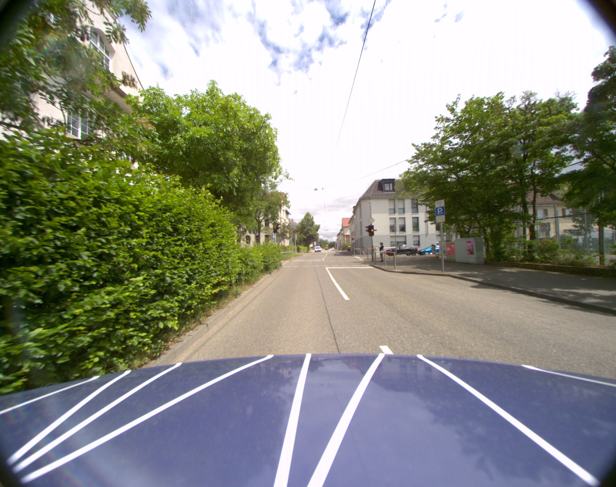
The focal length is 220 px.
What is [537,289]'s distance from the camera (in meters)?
6.97

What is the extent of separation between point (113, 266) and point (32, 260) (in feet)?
2.06

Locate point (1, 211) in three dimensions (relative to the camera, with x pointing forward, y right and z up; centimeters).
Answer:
(147, -209, 24)

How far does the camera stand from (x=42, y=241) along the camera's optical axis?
1697mm

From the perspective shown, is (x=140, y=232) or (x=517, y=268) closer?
(x=140, y=232)

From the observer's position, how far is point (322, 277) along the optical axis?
1070cm

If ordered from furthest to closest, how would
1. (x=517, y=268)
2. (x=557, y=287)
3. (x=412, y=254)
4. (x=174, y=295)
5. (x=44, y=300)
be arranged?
(x=412, y=254)
(x=517, y=268)
(x=557, y=287)
(x=174, y=295)
(x=44, y=300)

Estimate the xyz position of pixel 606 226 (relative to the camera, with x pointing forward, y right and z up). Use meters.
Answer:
(7.88, 10.82, 0.70)

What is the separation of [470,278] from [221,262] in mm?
10044

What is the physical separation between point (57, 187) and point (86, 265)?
0.68m

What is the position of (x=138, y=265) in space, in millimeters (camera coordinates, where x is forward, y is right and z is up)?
(2485, -1961, -218)

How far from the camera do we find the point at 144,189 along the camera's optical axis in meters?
2.71

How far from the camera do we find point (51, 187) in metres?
1.77

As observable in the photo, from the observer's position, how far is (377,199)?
109 feet

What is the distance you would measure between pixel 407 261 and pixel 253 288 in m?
13.9

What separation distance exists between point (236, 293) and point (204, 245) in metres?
3.00

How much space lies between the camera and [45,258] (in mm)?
1622

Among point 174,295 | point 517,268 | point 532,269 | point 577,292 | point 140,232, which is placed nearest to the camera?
point 140,232

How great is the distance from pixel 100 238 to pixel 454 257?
17326mm

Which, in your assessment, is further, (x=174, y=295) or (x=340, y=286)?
(x=340, y=286)

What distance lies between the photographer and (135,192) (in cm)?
287

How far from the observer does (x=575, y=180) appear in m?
8.38

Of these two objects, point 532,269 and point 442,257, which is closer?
point 532,269
